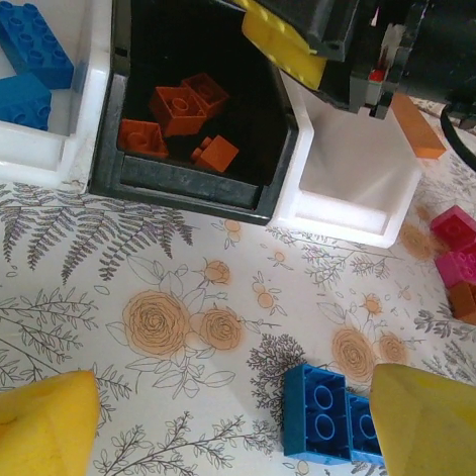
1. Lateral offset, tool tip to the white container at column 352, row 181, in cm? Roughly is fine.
11 cm to the right.
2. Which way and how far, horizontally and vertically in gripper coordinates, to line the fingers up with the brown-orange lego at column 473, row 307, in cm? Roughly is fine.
21 cm to the right, then 13 cm down.
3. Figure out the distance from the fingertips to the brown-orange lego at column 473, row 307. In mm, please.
330 mm.
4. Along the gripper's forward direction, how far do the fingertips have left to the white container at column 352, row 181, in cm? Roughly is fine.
28 cm.
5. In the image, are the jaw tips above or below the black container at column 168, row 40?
Below.
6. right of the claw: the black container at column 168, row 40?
No.
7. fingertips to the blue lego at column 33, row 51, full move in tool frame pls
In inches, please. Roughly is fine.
5 in to the left, then 3 in up, then 9 in forward.
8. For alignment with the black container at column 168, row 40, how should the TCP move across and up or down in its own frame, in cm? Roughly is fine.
5 cm to the left, then 8 cm up.
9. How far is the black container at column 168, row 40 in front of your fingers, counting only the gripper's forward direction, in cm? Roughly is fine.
30 cm.
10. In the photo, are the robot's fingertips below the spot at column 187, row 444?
No.
